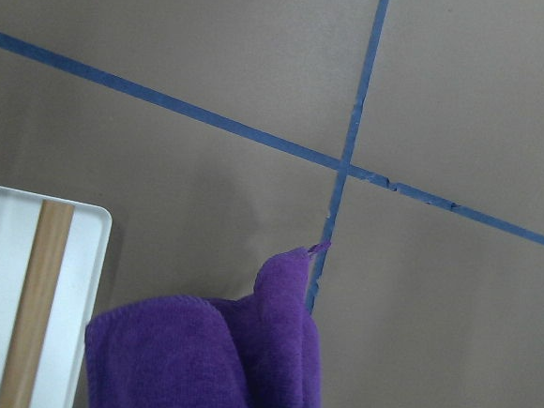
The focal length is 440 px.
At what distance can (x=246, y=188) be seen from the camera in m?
0.363

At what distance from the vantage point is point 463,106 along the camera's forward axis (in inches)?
17.51

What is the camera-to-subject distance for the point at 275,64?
371 millimetres

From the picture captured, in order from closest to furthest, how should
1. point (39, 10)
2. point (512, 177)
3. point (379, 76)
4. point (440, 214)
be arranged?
1. point (39, 10)
2. point (379, 76)
3. point (440, 214)
4. point (512, 177)

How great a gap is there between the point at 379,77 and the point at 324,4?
0.083 m

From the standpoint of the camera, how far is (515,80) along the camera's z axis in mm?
470

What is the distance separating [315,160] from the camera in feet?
1.264

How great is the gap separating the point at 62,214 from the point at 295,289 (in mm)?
125

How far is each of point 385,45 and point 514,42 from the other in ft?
0.542

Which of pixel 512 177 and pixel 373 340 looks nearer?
pixel 373 340

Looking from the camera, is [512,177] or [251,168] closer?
[251,168]

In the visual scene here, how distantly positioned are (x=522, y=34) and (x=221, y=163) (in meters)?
0.367

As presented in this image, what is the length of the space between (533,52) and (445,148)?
0.164 m

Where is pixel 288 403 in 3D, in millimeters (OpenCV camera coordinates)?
(6, 79, 174)

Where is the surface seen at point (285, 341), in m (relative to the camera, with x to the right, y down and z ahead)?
(0.006, 0.062, 0.197)

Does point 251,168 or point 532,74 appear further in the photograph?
point 532,74

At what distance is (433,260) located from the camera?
0.433 meters

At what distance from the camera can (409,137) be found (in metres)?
0.421

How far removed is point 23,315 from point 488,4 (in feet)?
1.638

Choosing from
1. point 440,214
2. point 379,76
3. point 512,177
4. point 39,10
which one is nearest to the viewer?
point 39,10

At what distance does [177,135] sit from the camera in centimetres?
34.2

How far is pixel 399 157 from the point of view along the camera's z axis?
41.7cm

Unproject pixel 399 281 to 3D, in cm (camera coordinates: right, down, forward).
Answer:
(12.1, 7.4, 41.9)
